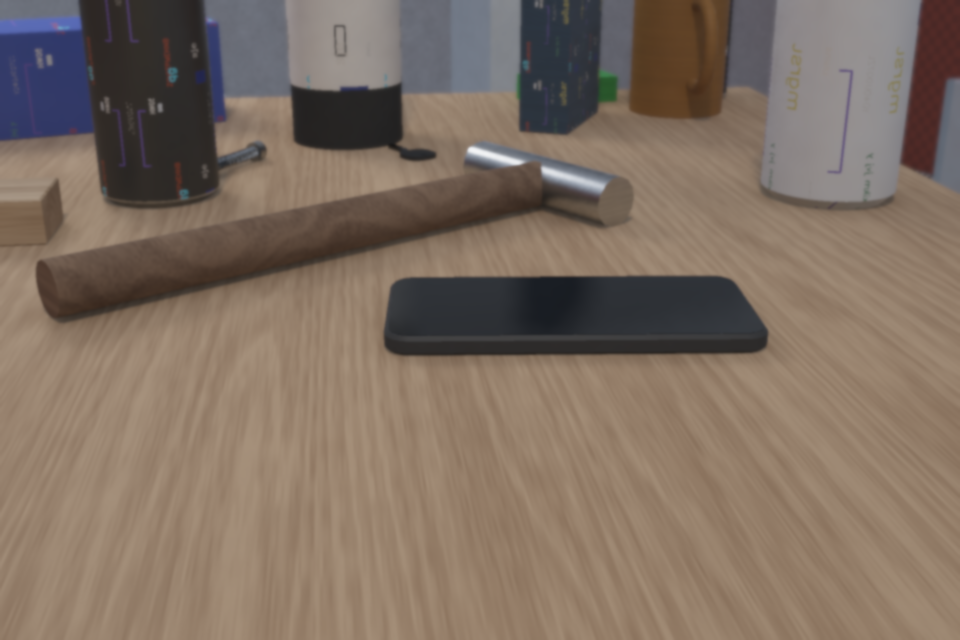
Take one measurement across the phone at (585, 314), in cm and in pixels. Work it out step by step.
True size: about 14.8 cm
Opposite edges: (386, 316), (756, 313)
Size in pixels = sqrt((756 - 386)^2 + (316 - 313)^2) = 370 px
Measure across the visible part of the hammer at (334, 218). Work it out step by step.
True size: about 28.5 cm
Opposite edges: (36, 267), (609, 173)
Size in pixels = sqrt((609 - 36)^2 + (267 - 173)^2) = 581 px
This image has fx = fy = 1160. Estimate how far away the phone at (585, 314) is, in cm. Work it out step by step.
Depth = focal length * true size / size in pixels = 1160 * 14.8 / 370 = 46.4 cm
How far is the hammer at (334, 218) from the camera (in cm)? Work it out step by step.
Depth = focal length * true size / size in pixels = 1160 * 28.5 / 581 = 56.9 cm
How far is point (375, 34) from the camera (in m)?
0.757
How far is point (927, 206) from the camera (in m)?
0.648
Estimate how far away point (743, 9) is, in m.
4.405
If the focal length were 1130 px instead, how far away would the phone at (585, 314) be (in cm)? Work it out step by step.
Depth = focal length * true size / size in pixels = 1130 * 14.8 / 370 = 45.2 cm
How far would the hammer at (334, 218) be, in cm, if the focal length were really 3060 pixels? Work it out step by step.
Depth = focal length * true size / size in pixels = 3060 * 28.5 / 581 = 150.1 cm
